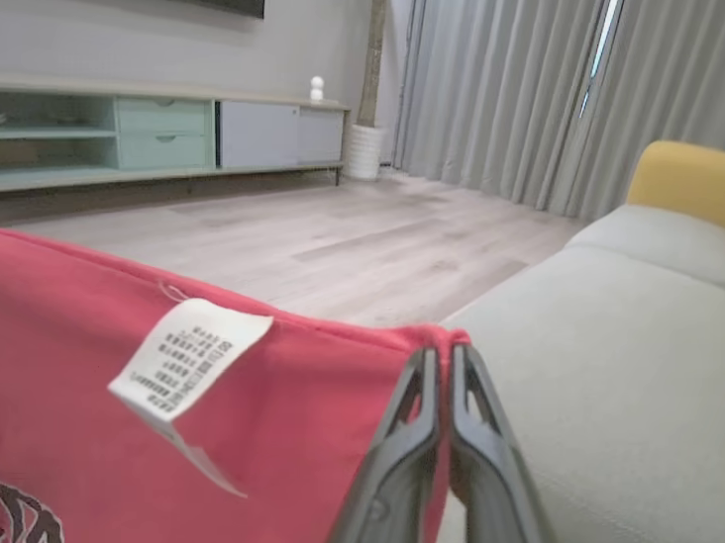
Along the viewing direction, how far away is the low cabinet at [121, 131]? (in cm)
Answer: The camera sees the low cabinet at [121, 131] at a depth of 217.2 cm.
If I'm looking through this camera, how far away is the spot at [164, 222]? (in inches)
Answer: The z-distance from the camera to the spot at [164, 222] is 89.1 in.
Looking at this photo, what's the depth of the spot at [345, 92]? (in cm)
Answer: The spot at [345, 92] lies at roughly 360.8 cm from the camera.
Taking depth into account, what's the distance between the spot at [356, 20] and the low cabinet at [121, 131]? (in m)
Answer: A string stretched from the spot at [356, 20] to the low cabinet at [121, 131] would measure 1.959 m.
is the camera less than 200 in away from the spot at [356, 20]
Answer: Yep.
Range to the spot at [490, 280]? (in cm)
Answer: From where the picture was taken, the spot at [490, 280] is about 205.0 cm away.
